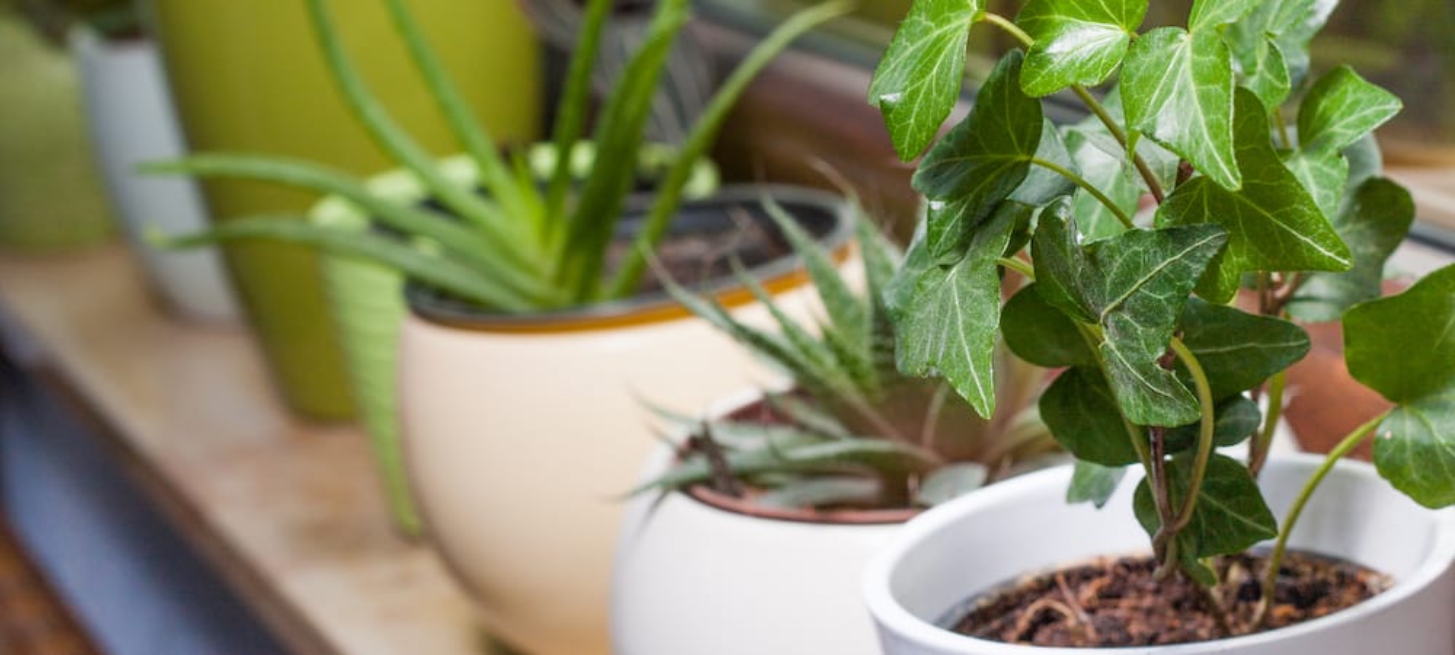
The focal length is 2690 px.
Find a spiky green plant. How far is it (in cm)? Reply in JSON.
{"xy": [853, 402], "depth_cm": 70.7}
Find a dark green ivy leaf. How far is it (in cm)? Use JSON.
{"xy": [1128, 303], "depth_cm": 53.2}
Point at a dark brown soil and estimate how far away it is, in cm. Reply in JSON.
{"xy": [1161, 601], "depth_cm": 61.4}
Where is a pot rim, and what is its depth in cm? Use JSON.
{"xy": [658, 303], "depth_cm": 81.9}
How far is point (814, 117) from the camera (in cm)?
101.8
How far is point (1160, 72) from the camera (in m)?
0.518
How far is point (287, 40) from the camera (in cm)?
110.7
